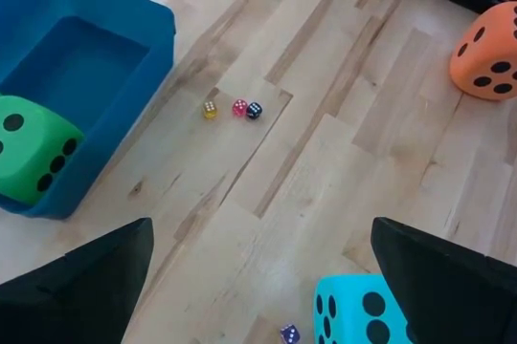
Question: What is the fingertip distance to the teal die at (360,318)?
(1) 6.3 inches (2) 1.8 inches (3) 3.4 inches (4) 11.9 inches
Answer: 1

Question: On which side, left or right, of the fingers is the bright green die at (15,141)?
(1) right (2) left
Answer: 2

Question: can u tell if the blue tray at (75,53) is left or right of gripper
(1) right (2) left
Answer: 2

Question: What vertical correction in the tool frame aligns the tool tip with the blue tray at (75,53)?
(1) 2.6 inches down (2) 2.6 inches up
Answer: 2

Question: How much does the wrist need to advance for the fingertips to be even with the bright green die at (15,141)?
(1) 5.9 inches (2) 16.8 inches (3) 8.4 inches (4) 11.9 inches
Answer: 1

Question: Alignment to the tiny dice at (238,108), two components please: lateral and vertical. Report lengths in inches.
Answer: 0.3 inches to the left, then 0.2 inches up

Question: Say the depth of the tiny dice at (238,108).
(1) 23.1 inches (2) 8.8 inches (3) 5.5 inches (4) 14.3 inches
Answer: 4

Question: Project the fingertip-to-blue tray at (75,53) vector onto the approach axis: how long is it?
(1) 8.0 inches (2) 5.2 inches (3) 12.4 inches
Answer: 3

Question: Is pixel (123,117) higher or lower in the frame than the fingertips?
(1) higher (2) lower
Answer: 1

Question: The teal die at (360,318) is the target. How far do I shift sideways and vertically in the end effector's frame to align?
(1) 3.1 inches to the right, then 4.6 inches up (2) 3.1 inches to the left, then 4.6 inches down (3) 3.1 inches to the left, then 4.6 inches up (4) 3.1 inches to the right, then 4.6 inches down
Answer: 4

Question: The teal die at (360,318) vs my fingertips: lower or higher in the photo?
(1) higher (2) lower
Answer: 2

